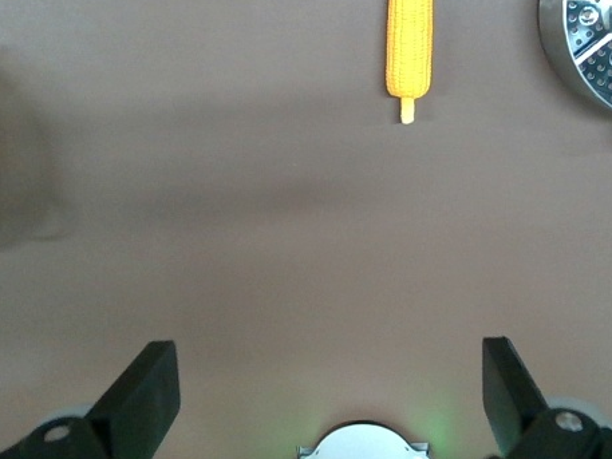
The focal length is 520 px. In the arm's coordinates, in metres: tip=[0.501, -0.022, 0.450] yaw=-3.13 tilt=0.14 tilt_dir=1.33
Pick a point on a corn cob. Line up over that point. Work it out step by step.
Corn cob: pixel (411, 3)
Where the gripper would land: (366, 113)
Error right in the picture ~ 0.048 m
Error up in the picture ~ 0.120 m
Picture right, in the arm's axes = (cos(yaw), sin(yaw)) = (cos(-3.13), sin(-3.13)) = (-1.000, -0.012)
Picture up, in the arm's axes = (-sin(yaw), cos(yaw)) = (0.012, -1.000)
Move = error right * picture right + error up * picture up = 0.048 * (-1.000, -0.012) + 0.120 * (0.012, -1.000) = (-0.047, -0.121) m
Goal = tip + move = (0.501, -0.022) + (-0.047, -0.121) = (0.454, -0.143) m
Distance to move = sqrt((-0.047)**2 + (-0.121)**2) = 0.130 m
Already lined up (within 0.02 m)? 0.130 >= 0.02, so no
